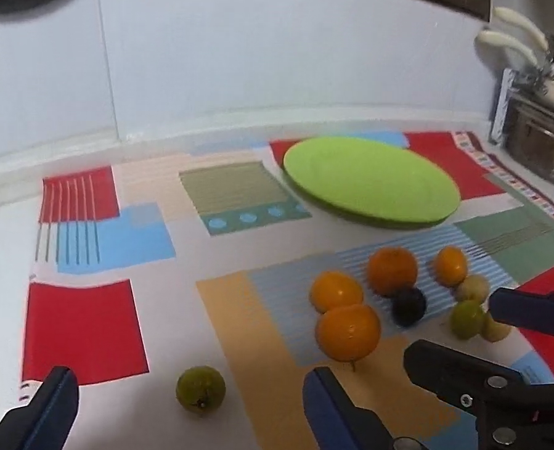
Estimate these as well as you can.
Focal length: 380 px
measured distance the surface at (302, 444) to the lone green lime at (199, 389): 2.5 inches
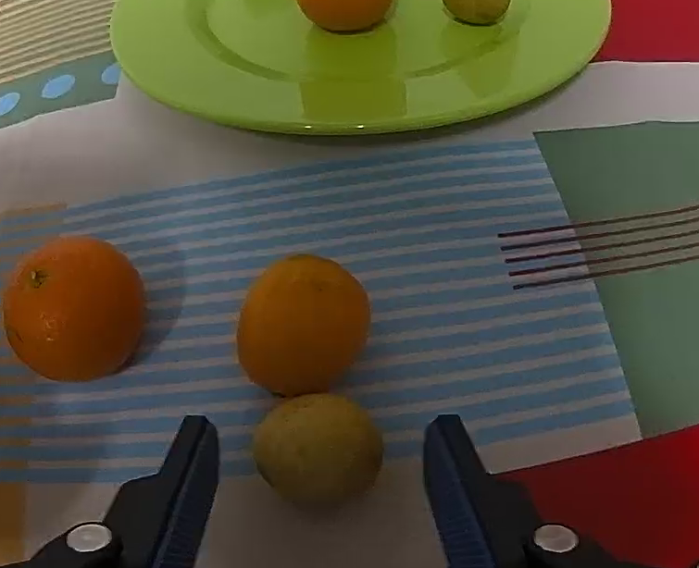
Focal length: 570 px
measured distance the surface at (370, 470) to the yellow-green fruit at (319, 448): 0.5 inches
